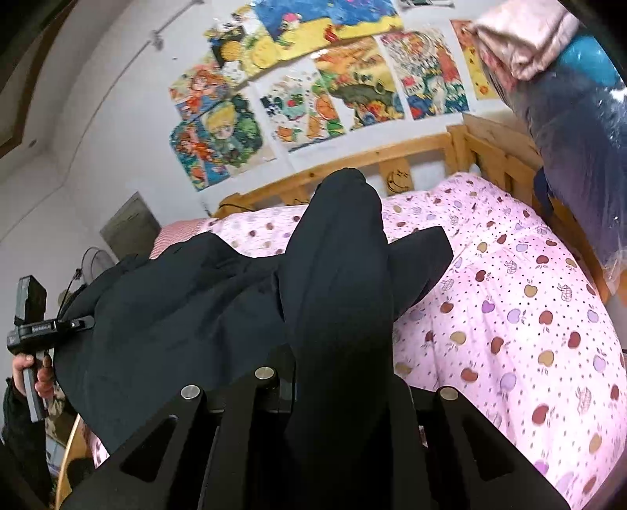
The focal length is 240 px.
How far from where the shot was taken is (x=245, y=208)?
1.055 meters

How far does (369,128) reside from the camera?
0.783 meters

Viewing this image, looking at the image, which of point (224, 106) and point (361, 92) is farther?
point (224, 106)

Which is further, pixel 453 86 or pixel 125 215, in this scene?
pixel 125 215

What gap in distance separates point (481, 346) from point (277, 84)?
0.983 meters

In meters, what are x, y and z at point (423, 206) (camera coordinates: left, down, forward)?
(-0.197, -0.106, 0.402)

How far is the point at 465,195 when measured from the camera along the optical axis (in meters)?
0.362

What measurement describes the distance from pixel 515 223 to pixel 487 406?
25.4 cm

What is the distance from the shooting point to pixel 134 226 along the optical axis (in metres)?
1.367

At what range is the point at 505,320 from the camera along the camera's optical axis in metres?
0.179

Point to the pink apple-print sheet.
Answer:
(529, 306)

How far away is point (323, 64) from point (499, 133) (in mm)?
629

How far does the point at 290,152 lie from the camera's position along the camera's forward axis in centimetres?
90.9

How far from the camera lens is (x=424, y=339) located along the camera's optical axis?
0.234m

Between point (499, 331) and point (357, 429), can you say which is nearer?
point (357, 429)

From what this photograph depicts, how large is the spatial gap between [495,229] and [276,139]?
86.8 centimetres

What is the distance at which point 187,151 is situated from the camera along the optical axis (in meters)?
0.967

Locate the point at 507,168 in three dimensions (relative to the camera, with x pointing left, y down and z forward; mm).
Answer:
(-477, -238, 422)
